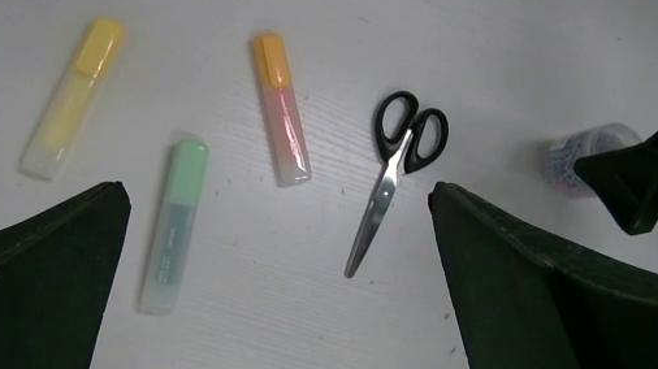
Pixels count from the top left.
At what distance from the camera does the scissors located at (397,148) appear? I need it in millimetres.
That's 414 mm.

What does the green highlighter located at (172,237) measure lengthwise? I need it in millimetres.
I'd guess 121 mm.

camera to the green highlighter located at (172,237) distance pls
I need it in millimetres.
Somewhere near 344 mm.

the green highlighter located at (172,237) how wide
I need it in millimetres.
Just about 23 mm.

